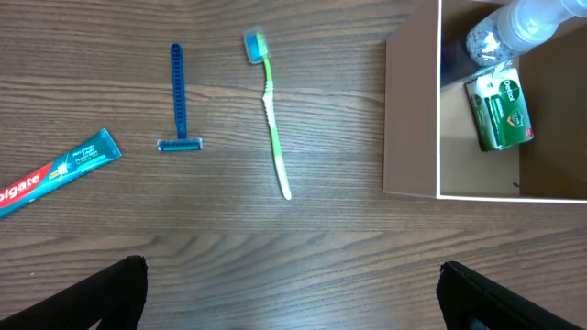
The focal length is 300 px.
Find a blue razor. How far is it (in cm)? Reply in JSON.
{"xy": [182, 145], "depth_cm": 30.5}
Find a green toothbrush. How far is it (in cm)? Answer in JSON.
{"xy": [255, 44], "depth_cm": 32.0}
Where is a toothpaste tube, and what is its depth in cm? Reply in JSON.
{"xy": [96, 151], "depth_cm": 29.4}
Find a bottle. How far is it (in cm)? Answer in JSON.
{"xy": [520, 26], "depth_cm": 23.7}
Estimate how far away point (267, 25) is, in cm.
33.6
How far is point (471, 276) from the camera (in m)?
0.08
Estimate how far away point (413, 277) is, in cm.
34.8
